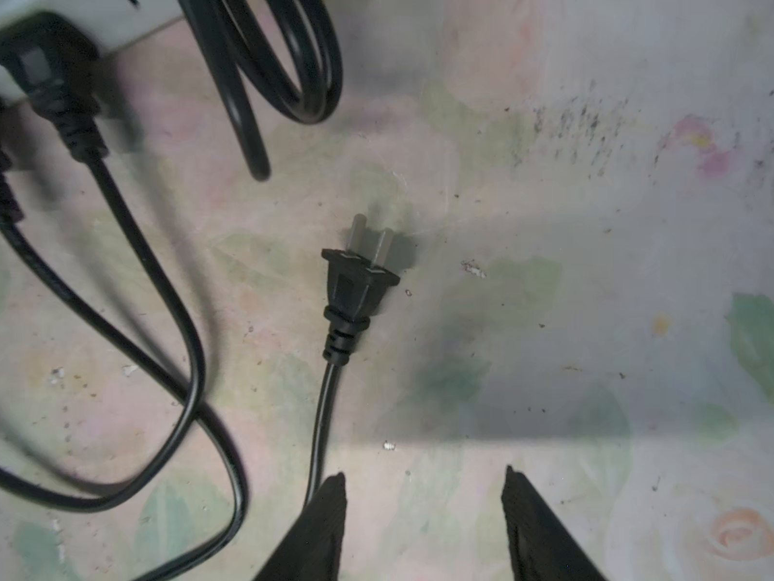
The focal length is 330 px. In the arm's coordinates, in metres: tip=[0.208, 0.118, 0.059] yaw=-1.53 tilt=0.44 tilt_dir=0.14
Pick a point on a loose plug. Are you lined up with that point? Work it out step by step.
Loose plug: pixel (357, 282)
Where the gripper would land: (421, 423)
Error right in the picture ≈ -0.023 m
Error up in the picture ≈ 0.056 m
Picture right, in the arm's axes = (cos(yaw), sin(yaw)) = (cos(-1.53), sin(-1.53)) = (0.041, -0.999)
Picture up, in the arm's axes = (-sin(yaw), cos(yaw)) = (0.999, 0.041)
Move = error right · picture right + error up · picture up = -0.023 · (0.041, -0.999) + 0.056 · (0.999, 0.041) = (0.055, 0.025) m
New position = tip + move = (0.208, 0.118) + (0.055, 0.025) = (0.263, 0.143) m
Distance to move = √(0.055² + 0.025²) = 0.060 m
Lined up (within 0.02 m)? 0.060 ≥ 0.02, so no
